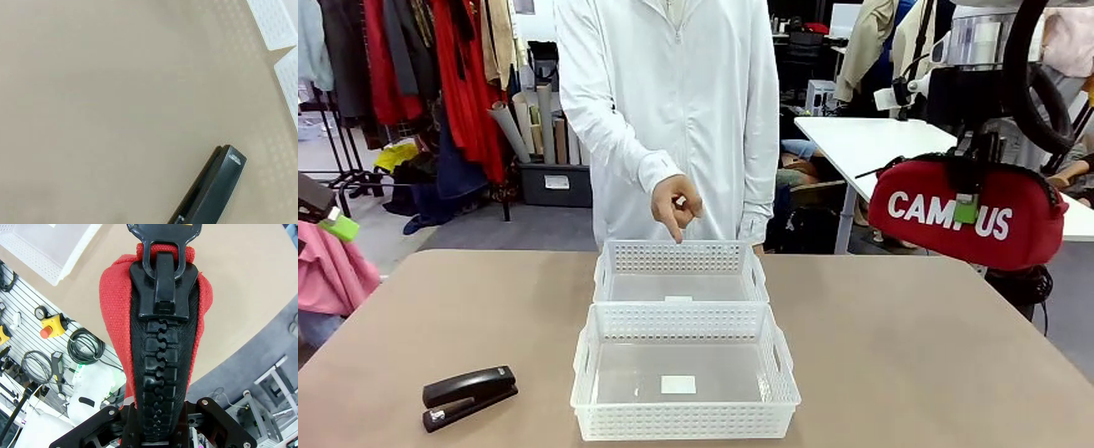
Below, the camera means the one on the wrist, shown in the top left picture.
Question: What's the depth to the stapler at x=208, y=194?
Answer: Approximately 371 mm

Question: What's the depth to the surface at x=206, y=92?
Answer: Approximately 449 mm

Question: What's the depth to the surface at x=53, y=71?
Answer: Approximately 406 mm

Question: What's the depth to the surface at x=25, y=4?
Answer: Approximately 417 mm

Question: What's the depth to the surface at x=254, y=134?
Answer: Approximately 453 mm

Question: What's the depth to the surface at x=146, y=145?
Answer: Approximately 414 mm

